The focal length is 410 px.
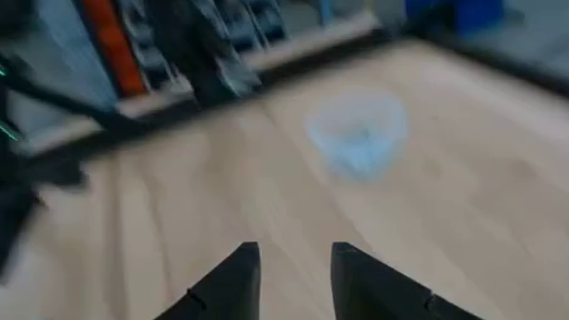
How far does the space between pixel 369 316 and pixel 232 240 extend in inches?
14.11

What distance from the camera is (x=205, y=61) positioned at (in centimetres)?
64.5

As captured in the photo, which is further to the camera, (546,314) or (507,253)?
(507,253)

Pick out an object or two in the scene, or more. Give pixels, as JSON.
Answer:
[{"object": "clear cup", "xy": [355, 129]}]

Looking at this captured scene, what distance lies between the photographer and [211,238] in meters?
0.434

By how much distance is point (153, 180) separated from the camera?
0.555 m

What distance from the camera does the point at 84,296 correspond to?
39.8 cm

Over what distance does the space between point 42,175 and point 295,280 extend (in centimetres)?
23.8

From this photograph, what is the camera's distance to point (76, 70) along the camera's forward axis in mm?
2440

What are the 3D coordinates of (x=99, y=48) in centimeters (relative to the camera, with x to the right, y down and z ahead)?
(-108.2, -64.8, 234.3)

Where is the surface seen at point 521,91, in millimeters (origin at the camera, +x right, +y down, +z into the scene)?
(298, -85, 542)

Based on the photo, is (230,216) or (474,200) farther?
(230,216)

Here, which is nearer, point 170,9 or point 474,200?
point 474,200

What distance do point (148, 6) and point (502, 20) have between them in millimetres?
2826

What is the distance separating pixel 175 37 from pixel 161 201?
0.253 meters

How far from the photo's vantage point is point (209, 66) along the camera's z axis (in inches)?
25.80

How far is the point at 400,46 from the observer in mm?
739

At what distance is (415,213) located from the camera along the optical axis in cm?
40.6
